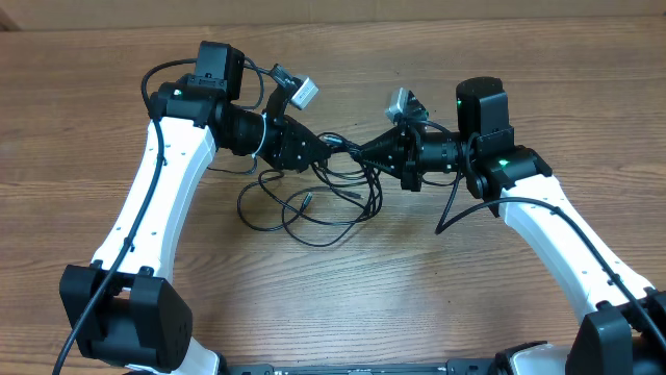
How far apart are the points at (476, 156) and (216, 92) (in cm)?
33.2
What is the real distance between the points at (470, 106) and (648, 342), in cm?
31.8
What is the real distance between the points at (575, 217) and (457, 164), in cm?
18.4
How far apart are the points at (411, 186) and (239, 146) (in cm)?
24.5
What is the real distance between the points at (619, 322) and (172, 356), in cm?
40.7
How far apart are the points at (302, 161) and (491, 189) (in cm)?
26.1
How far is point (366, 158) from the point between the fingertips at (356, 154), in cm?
1.8
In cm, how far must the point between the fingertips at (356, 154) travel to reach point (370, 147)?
2.8
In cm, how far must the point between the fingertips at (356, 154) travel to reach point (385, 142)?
5.3
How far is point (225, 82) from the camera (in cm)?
58.9
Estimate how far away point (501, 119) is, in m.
0.59
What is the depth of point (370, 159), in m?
0.71
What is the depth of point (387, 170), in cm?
70.8
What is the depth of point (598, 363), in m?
0.42
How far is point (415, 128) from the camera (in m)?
0.68
